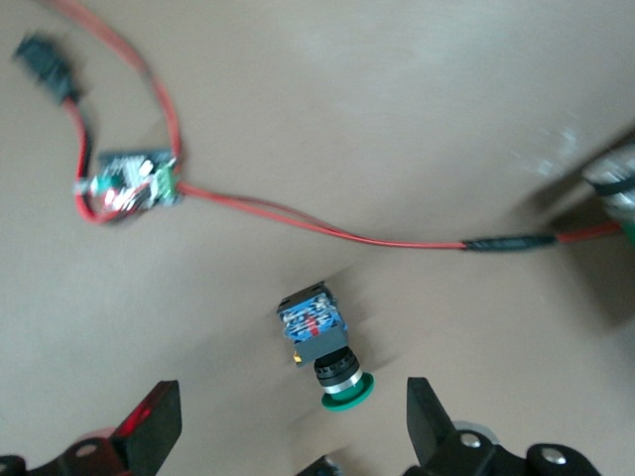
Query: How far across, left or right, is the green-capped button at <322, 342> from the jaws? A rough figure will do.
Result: right by 1cm
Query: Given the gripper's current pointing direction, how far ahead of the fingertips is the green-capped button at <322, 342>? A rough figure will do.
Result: 8cm
